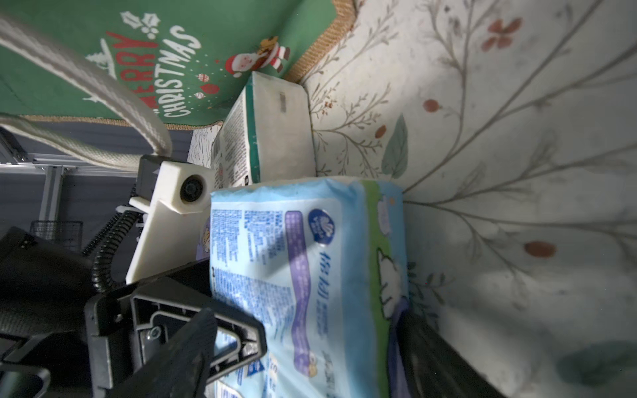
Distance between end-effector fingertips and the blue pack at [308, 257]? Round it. 0.03 meters
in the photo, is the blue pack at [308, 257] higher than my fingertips yes
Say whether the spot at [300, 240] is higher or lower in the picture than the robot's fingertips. higher
